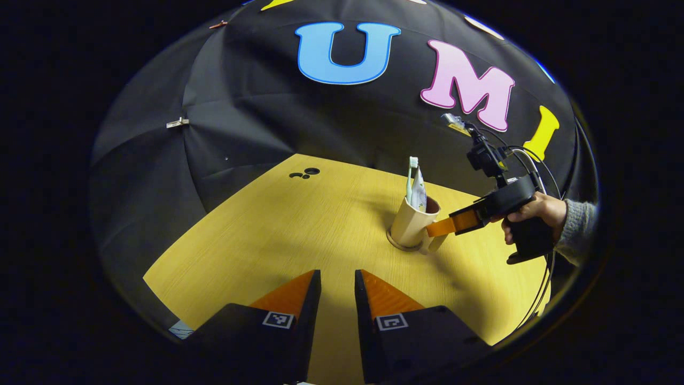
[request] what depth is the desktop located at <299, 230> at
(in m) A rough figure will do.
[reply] approx. 0.34 m
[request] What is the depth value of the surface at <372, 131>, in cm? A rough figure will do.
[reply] approx. 54 cm
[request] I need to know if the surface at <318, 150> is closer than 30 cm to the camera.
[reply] no
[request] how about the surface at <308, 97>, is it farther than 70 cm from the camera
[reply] no
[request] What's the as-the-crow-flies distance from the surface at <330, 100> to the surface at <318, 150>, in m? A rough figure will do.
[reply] approx. 0.23 m
